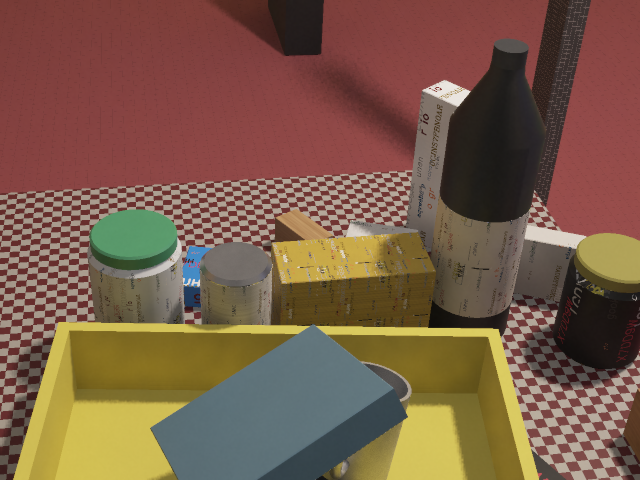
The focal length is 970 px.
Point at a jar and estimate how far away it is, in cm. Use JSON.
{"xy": [136, 269], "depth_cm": 86.4}
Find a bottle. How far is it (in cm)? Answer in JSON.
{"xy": [486, 195], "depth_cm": 88.2}
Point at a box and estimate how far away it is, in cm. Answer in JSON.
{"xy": [352, 282], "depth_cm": 91.3}
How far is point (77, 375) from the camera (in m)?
0.899
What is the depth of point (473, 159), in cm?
86.8
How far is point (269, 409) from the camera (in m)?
0.732
